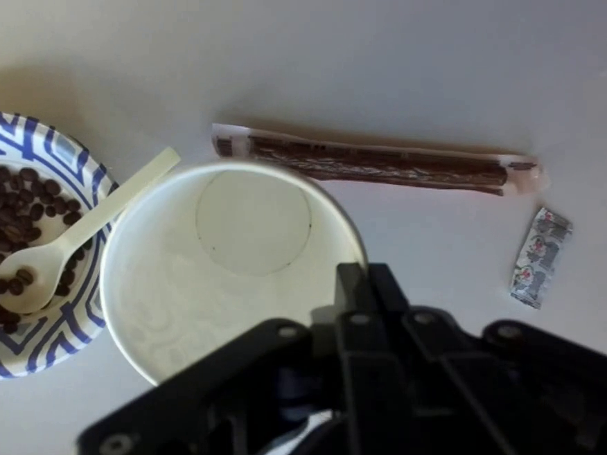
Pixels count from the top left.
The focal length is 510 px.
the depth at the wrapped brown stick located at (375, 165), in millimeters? approx. 355 mm
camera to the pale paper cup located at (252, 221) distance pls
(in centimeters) approx. 22.8 cm
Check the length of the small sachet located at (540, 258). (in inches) approx. 3.0 in
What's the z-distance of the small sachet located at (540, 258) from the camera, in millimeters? approx. 398 mm
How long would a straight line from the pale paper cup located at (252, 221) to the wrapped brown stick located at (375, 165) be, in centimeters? approx. 15.8 cm
